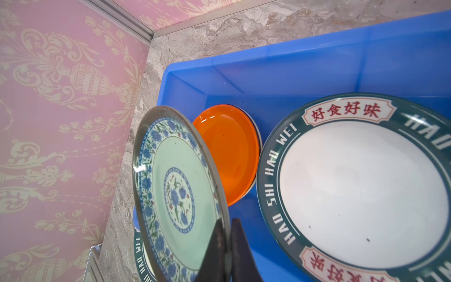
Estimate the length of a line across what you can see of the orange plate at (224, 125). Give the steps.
True span ~ 13.2 cm
Edge pixels: (215, 105), (251, 187)
Span in pixels = sqrt((251 - 215)**2 + (187 - 105)**2) = 90 px
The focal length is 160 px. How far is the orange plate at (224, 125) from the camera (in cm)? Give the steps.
Depth = focal length * true span / span in pixels = 160 * 13.2 / 90 = 23.5 cm
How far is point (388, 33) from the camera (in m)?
0.104
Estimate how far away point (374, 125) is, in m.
0.157
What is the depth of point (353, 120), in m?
0.167
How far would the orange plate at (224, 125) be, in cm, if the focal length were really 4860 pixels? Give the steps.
Depth = focal length * true span / span in pixels = 4860 * 13.2 / 90 = 712.8 cm
